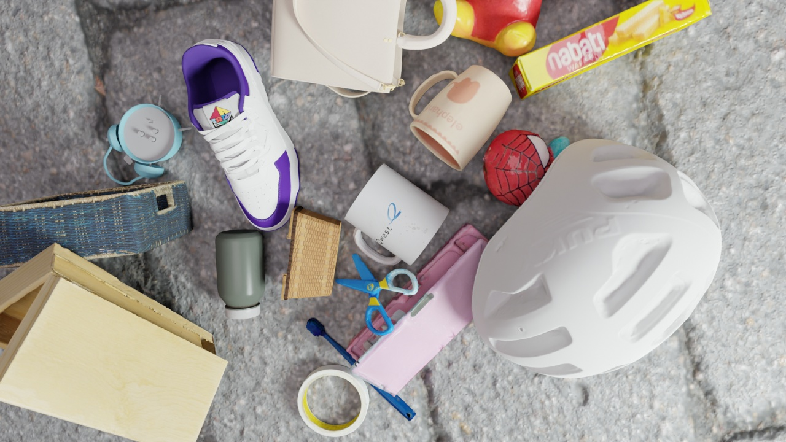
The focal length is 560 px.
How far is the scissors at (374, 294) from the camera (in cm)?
69.3
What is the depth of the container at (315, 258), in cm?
71.0
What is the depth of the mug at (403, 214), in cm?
69.1
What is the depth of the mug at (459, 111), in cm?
66.7
